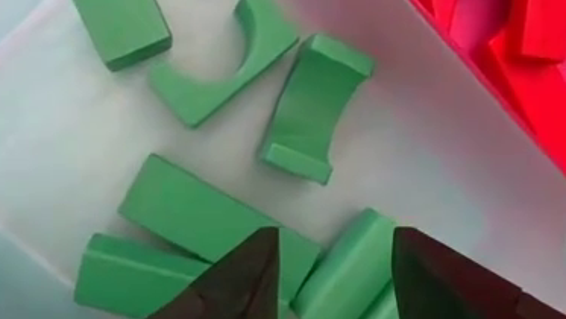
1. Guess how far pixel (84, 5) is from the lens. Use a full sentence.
In this image, the depth of pixel (84, 5) is roughly 19.1cm.
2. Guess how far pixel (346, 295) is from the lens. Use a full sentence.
In this image, the depth of pixel (346, 295) is roughly 22.7cm.
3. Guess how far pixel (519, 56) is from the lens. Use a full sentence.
In this image, the depth of pixel (519, 56) is roughly 24.0cm.
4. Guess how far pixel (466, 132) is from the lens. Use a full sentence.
In this image, the depth of pixel (466, 132) is roughly 25.2cm.
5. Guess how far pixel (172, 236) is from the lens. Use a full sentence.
In this image, the depth of pixel (172, 236) is roughly 21.5cm.
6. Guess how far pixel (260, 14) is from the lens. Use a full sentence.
In this image, the depth of pixel (260, 14) is roughly 21.2cm.
